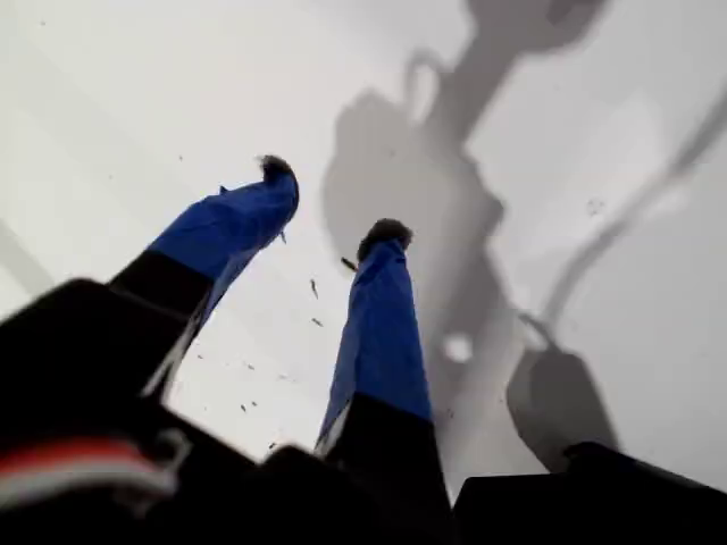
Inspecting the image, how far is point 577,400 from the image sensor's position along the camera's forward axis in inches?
8.67

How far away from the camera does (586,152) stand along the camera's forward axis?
0.20m

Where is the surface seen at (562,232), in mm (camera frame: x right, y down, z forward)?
(75, -15, 208)

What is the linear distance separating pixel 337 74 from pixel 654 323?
15.5 cm

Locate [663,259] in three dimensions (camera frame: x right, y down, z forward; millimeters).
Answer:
(106, -5, 195)

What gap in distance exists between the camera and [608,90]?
19.0 cm

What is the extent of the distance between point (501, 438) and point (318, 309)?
0.10 m

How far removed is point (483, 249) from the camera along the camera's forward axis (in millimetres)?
222

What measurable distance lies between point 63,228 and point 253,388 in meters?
0.15

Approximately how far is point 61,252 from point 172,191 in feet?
0.33

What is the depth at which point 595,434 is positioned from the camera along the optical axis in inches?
8.68

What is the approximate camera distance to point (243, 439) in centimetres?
30.8

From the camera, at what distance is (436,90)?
0.701 ft

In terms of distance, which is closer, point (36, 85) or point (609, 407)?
point (609, 407)

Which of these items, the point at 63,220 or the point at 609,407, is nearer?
the point at 609,407

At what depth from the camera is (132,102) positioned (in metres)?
0.28

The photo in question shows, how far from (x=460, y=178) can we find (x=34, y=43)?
241 mm

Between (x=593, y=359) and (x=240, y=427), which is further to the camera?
(x=240, y=427)

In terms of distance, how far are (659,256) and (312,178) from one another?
0.14 meters

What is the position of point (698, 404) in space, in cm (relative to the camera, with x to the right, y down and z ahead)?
(12.1, 4.7, 20.2)

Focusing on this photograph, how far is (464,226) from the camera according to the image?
223 mm
